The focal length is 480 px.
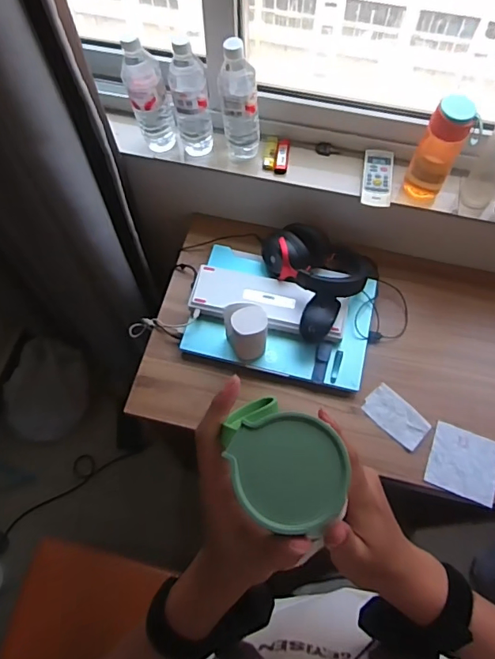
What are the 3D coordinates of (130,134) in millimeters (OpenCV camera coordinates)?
(-243, -403, 986)

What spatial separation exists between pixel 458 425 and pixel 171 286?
0.641 m

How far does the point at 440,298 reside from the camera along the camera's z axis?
102.7cm

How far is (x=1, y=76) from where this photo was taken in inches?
27.34

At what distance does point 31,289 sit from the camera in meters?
1.372

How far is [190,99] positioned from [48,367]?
1.062 m

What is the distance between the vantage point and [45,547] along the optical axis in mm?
1086

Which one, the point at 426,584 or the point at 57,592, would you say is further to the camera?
the point at 57,592

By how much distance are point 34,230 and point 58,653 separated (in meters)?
0.942

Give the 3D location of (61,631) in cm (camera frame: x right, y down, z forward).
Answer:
(-41.5, 67.3, 106.1)

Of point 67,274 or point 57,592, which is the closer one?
point 57,592

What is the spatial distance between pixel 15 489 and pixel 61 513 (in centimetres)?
18.3

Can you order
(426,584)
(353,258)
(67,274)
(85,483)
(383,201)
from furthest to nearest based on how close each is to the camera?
(85,483) > (67,274) > (353,258) > (383,201) > (426,584)

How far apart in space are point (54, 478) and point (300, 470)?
1.524 meters

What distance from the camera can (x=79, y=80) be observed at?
70.1cm

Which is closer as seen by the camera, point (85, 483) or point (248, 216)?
point (248, 216)

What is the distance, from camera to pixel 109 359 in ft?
5.151

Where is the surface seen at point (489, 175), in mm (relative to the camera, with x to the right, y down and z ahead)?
(446, -286, 881)

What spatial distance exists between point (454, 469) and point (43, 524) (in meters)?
1.294

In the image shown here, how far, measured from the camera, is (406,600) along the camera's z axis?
377 mm

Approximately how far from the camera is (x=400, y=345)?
972mm

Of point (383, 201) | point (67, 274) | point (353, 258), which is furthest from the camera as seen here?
point (67, 274)

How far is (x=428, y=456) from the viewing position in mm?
876
